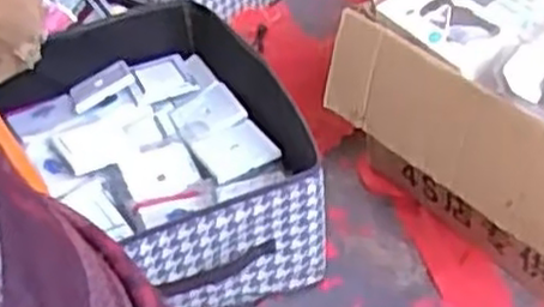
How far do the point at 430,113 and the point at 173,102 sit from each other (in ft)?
1.416

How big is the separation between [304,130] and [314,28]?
44.2cm

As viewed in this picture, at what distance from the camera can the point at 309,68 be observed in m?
1.298

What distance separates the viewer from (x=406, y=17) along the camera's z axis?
3.031 feet

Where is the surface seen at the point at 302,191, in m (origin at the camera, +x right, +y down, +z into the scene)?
(0.033, 0.040, 0.908)

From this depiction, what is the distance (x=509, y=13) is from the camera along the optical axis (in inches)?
35.57

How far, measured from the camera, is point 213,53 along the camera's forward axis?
46.39 inches

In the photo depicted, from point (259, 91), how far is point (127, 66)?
235mm

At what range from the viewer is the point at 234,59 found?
1136mm

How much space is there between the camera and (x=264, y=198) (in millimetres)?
892

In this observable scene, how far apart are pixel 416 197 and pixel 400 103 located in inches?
8.93

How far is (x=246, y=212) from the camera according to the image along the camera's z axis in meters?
0.894

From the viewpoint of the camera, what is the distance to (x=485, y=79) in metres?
0.826

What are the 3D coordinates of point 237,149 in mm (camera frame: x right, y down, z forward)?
(-42, -6, 1068)

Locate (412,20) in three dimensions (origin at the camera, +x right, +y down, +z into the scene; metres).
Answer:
(0.154, -0.144, 0.920)

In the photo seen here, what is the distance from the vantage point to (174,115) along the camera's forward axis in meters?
1.170

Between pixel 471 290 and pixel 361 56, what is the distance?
0.989ft

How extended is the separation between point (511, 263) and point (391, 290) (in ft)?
0.465
